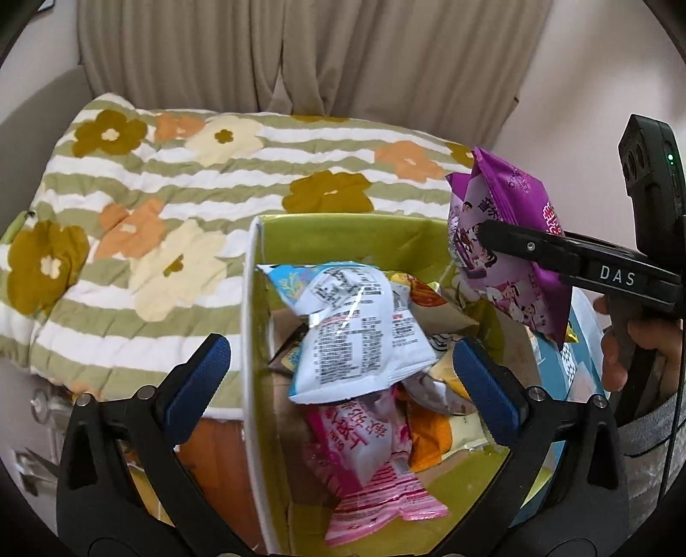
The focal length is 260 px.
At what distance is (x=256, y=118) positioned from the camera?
3.047 feet

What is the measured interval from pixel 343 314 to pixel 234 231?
56.4 centimetres

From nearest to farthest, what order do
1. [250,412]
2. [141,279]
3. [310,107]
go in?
[250,412]
[141,279]
[310,107]

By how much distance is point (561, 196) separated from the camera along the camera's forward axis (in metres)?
0.832

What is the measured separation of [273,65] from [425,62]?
26.29 inches

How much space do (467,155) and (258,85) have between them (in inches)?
42.22

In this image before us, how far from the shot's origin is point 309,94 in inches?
36.58

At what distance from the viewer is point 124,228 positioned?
52.8cm

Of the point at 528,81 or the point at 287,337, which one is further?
the point at 528,81

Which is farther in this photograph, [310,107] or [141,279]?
[310,107]

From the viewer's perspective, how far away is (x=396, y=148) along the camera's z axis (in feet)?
3.391

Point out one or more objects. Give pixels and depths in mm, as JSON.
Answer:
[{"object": "pink packet", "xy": [369, 463], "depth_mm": 175}, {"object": "box", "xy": [251, 343], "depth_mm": 168}, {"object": "white packet", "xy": [360, 339], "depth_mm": 159}]

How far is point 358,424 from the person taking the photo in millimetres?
192

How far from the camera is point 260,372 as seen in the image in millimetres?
192

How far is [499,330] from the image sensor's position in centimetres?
25.8

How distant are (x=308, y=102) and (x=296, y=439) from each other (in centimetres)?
115.0

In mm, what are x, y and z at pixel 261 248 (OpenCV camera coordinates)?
(-77, -16, 241)

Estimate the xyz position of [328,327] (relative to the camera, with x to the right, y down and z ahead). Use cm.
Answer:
(-0.9, 3.8, 16.0)
